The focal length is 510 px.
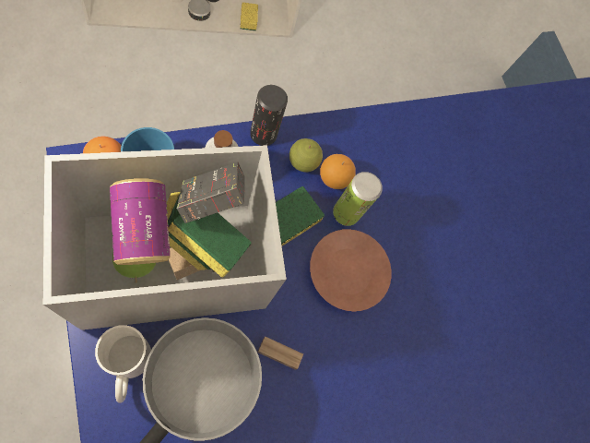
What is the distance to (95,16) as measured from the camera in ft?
6.142

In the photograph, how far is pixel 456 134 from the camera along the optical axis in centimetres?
107.9

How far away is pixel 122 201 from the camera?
66.9 centimetres

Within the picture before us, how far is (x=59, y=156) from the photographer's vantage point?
67.7 cm

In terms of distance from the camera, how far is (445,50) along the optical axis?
213.7 cm

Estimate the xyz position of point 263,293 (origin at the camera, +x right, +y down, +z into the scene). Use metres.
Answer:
(-0.047, 0.107, 0.750)

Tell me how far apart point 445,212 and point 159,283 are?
56.5 cm

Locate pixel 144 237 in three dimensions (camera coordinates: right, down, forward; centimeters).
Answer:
(-19.7, 2.1, 66.5)

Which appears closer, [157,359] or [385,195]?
[157,359]

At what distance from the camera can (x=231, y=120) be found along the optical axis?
6.036 ft

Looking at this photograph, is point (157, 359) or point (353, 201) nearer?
point (157, 359)

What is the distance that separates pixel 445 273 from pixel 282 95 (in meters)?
0.450

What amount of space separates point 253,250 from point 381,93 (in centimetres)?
130.0

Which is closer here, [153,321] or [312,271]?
[153,321]

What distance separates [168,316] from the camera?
809mm

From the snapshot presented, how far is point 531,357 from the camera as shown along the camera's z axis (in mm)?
938

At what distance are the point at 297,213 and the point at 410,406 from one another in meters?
0.386
